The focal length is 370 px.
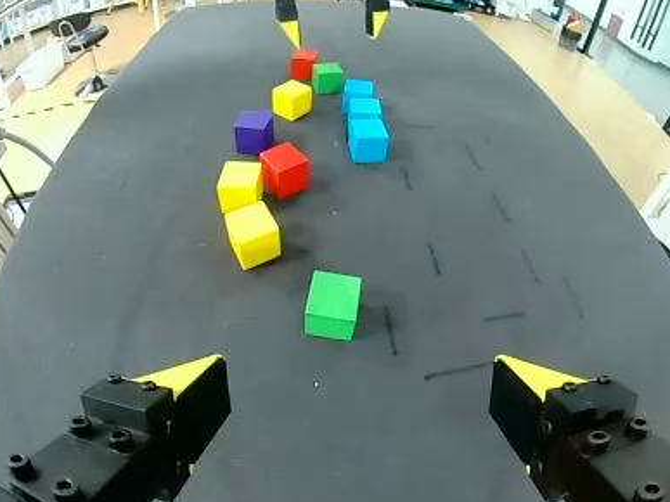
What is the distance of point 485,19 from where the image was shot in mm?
3166

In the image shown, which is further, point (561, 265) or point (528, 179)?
point (528, 179)

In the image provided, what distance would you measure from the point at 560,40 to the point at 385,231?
14.427 ft

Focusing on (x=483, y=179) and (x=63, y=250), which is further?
(x=483, y=179)

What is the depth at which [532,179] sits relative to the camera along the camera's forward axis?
0.342 m

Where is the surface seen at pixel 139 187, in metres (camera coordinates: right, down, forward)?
(-0.183, -0.056, 0.302)

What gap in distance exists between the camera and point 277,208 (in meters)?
0.293

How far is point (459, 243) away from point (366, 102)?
173 millimetres

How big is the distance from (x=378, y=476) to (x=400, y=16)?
31.31 inches

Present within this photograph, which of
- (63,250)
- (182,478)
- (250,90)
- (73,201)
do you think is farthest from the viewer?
(250,90)

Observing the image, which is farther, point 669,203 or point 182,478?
point 669,203

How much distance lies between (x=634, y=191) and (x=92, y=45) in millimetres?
3428

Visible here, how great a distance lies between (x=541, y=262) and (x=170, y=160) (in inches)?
13.91

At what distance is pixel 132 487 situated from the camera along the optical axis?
0.051 meters

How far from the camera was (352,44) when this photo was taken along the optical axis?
0.525 meters

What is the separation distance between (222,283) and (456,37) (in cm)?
64.5

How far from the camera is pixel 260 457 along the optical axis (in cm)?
18.1

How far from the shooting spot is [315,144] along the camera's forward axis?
0.349 m

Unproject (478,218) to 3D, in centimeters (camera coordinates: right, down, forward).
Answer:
(12.4, -2.7, 30.1)

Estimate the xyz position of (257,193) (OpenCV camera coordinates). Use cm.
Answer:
(-5.9, -4.3, 27.0)

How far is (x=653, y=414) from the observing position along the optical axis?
18.5 cm

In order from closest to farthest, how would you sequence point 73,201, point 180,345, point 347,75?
point 180,345, point 73,201, point 347,75

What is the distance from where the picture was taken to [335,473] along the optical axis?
17.8 centimetres
